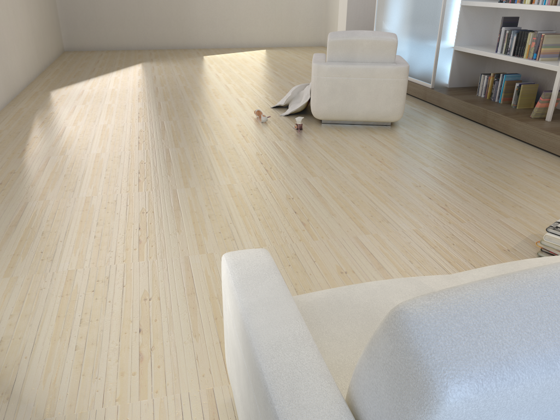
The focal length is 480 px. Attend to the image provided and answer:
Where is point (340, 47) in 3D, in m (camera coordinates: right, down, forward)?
(0.55, -1.48, 4.43)

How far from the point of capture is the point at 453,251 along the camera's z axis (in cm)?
249

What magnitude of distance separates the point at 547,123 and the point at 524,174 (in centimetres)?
102

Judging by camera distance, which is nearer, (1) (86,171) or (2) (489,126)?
(1) (86,171)

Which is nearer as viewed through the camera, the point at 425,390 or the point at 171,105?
the point at 425,390

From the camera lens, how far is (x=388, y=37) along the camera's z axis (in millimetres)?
4355

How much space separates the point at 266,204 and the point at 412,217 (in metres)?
0.88

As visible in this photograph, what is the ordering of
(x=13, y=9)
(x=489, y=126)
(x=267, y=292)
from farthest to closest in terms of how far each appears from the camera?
1. (x=13, y=9)
2. (x=489, y=126)
3. (x=267, y=292)

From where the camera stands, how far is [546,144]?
4.00m

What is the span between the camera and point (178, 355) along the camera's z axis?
177cm

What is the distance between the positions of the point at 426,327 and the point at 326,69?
407cm

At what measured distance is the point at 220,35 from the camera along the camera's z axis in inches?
399

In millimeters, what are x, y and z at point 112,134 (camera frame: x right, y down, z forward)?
(-1496, -671, 4329)

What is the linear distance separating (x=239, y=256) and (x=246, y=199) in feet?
5.77

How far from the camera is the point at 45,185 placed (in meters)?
3.24

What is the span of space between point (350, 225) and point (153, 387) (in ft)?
4.84

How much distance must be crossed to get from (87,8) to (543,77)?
817 cm

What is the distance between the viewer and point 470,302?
0.66 metres

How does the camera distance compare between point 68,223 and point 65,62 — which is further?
point 65,62

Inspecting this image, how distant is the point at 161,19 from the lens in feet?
32.0

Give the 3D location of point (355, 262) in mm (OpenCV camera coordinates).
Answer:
(372, 256, 2382)

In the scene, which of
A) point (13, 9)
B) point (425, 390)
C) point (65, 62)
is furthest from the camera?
point (65, 62)

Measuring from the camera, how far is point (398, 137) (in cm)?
435
